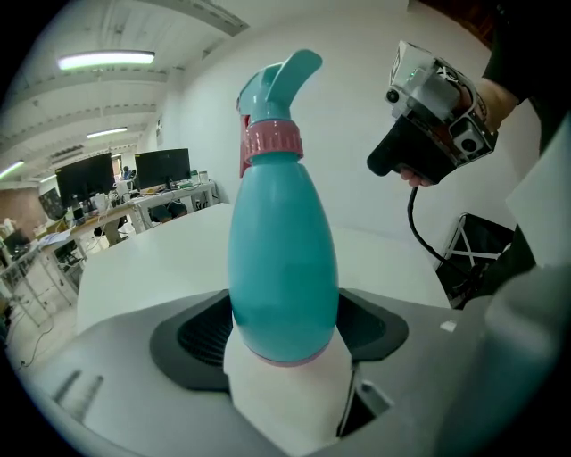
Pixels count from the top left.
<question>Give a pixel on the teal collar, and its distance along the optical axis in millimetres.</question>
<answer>This photo doesn't show any teal collar.</answer>
<question>distance camera the pink collar
[millimetres]</question>
<answer>52 mm</answer>
